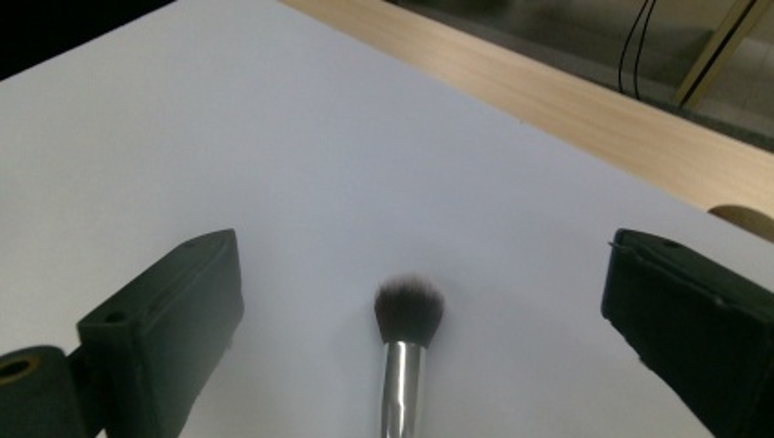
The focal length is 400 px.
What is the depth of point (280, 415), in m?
0.182
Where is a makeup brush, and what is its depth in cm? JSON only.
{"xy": [409, 302], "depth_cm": 18.3}
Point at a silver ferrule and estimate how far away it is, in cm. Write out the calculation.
Position in the image: (404, 354)
Opposite edges: (384, 389), (421, 391)
Size in the image = sqrt((421 - 384)^2 + (391 - 389)^2) = 37 px
Real size ≈ 1.6 cm
Distance from the camera = focal length * real size / size in the image = 400 * 1.6 / 37 = 17.3 cm
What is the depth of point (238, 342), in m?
0.203
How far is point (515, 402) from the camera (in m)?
0.180
